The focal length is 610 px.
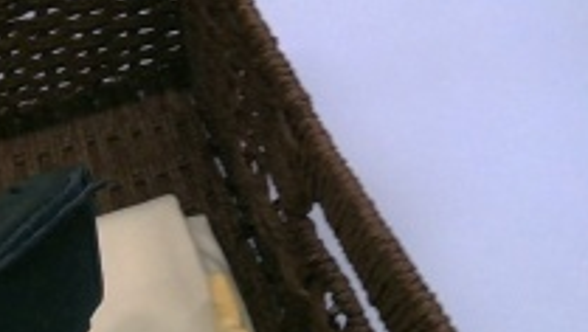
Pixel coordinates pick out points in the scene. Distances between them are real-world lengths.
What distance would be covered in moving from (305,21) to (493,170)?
151mm

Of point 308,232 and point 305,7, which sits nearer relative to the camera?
point 308,232

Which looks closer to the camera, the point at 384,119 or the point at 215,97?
the point at 215,97

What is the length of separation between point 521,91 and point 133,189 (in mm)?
228

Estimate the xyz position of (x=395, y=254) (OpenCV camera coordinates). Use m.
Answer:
(0.027, 0.024, 0.163)

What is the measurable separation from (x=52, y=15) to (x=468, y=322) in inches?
9.24

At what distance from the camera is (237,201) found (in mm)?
289

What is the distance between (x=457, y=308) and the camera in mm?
274

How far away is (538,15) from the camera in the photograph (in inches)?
15.78

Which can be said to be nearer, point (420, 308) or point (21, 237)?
point (21, 237)

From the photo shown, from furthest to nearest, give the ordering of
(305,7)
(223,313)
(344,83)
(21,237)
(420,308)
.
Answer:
(305,7)
(344,83)
(223,313)
(420,308)
(21,237)

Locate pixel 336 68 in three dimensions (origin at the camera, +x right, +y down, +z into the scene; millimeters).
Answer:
(25, -58, 360)

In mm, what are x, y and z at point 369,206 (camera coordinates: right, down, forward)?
(21, 11, 172)

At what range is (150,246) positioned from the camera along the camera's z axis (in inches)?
9.66

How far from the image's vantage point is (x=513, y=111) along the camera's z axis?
348 mm

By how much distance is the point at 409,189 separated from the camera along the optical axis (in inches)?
12.26

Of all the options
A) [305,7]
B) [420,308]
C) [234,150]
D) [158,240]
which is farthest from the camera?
[305,7]

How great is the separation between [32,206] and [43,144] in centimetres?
25.3

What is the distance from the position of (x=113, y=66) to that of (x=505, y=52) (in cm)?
23.4

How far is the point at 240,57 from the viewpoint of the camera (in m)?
0.23

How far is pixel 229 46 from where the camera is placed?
0.24 m

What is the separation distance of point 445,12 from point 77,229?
1.176ft

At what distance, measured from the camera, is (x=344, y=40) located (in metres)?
0.38
